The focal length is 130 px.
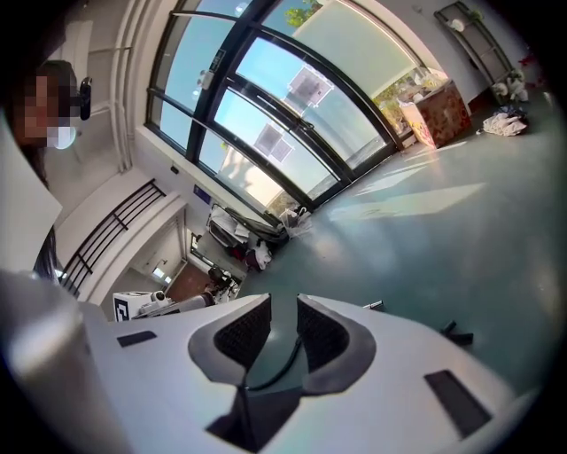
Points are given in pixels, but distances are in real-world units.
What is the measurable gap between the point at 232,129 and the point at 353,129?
1755mm

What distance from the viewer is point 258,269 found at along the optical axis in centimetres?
253.9

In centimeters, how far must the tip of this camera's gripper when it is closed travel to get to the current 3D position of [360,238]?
121.1

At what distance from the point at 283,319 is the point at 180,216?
377.7 cm

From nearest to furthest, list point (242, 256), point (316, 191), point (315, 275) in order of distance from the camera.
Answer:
point (315, 275)
point (316, 191)
point (242, 256)

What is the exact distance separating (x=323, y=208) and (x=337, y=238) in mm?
834

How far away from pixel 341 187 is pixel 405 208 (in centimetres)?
115.7

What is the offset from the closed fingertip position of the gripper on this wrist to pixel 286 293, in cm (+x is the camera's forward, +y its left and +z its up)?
(135.4, -4.3, -69.8)

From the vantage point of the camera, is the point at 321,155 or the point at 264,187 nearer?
the point at 321,155

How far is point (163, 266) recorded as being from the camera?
3561mm

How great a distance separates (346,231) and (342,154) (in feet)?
3.590

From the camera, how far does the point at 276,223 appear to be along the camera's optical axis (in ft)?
9.362

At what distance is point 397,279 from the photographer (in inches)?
25.04

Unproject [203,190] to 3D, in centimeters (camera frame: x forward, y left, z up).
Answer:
(236.3, 158.1, 76.6)

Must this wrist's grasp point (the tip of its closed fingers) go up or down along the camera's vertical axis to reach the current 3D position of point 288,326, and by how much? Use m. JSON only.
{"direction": "down", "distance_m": 0.856}

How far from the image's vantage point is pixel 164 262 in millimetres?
3341

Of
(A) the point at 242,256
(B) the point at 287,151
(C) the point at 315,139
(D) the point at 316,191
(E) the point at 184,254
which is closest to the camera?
(C) the point at 315,139

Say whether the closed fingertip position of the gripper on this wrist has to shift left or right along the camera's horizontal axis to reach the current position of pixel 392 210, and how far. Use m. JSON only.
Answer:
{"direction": "right", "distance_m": 0.943}

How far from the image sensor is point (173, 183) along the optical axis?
2482mm

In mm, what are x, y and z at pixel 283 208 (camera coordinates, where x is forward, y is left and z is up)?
(2597, 8, 394)

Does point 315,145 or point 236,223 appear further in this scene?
point 236,223

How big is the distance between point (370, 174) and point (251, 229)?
2063 mm

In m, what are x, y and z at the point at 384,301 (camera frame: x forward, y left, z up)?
(0.619, -0.597, -0.429)

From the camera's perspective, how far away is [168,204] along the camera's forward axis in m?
2.518

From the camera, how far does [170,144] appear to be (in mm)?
2102

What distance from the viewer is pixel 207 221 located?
271.9 cm

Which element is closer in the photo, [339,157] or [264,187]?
[339,157]
